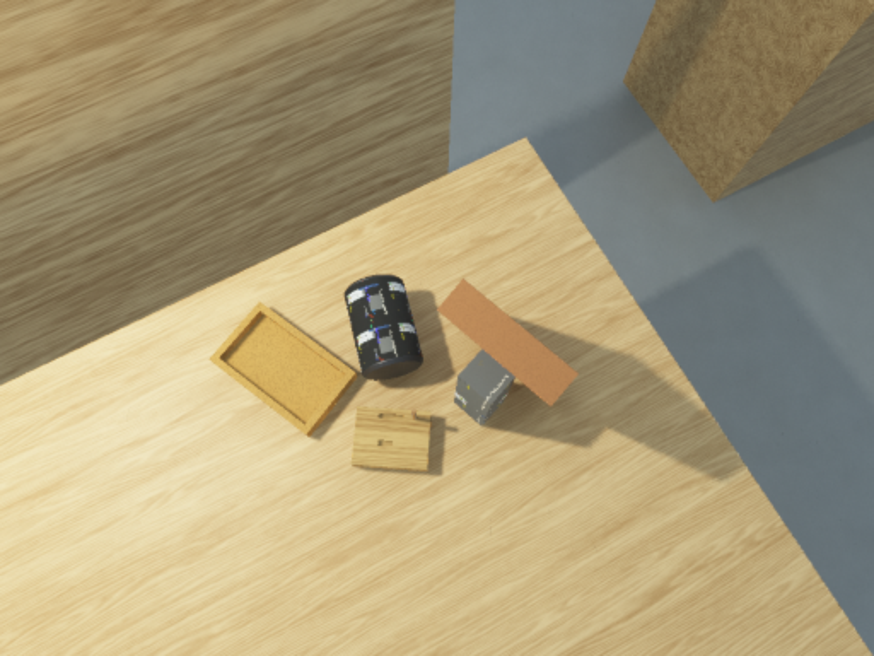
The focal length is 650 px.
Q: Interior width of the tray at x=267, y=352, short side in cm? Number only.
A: 7.5
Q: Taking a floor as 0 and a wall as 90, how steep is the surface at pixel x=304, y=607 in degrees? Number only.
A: 0
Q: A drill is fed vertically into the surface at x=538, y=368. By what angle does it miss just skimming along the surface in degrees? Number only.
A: 74
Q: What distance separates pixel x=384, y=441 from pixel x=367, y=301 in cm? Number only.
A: 16.3
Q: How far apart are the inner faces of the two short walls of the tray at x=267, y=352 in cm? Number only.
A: 13.4
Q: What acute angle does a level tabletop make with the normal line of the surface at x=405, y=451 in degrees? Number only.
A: 90
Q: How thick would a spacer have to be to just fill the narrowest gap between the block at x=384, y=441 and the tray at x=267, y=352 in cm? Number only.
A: 2.7
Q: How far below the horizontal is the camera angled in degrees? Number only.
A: 72
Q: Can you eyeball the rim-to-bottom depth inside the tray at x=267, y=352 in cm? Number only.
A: 1.4
